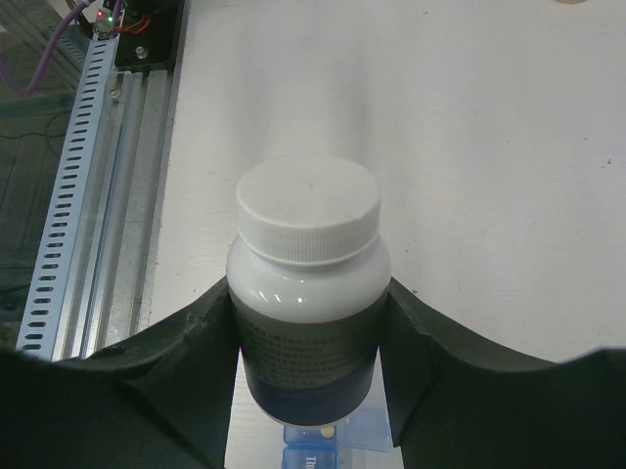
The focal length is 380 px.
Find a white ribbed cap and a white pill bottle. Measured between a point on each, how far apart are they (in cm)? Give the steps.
White ribbed cap: pixel (309, 209), depth ≈ 9.4 cm
White pill bottle: pixel (309, 263), depth ≈ 9.4 cm
Difference across the image ≈ 1.3 cm
Depth difference = 9.4 − 9.4 = 0.0 cm
Straight-line distance = √(difference across the image² + depth difference²) = √(1.3² + 0.0²) = 1.3 cm
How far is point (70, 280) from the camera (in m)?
0.358
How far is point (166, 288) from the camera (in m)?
0.341
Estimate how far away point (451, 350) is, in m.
0.076
